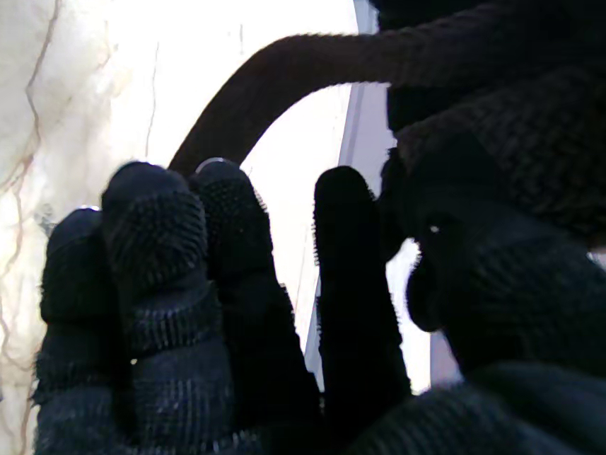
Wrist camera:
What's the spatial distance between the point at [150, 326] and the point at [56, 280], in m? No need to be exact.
0.03 m
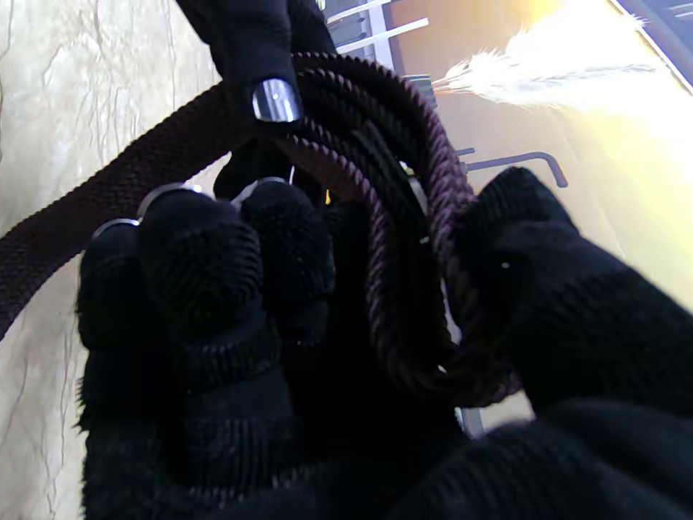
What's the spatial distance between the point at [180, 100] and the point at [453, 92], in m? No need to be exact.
0.40 m
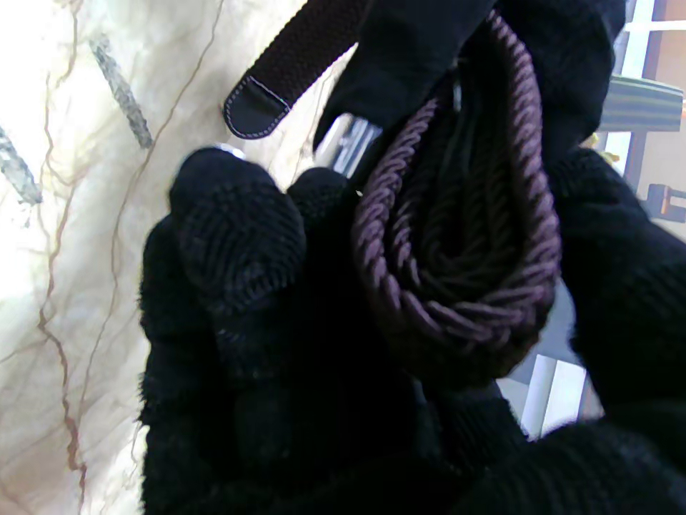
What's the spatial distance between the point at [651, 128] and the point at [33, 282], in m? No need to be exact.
0.62 m
